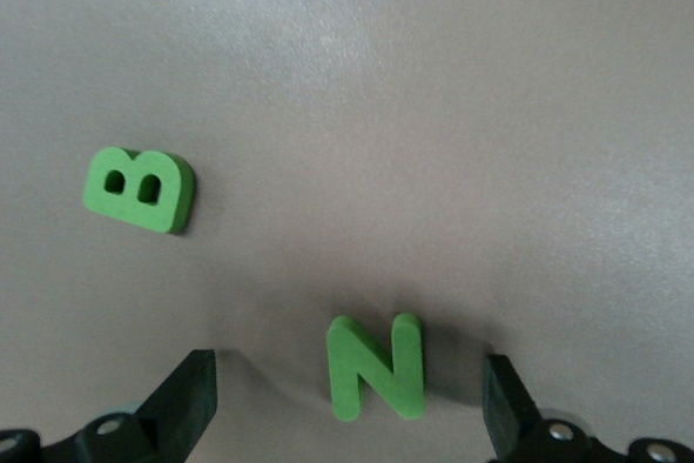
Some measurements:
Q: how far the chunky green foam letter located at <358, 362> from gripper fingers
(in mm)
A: 25mm, roughly.
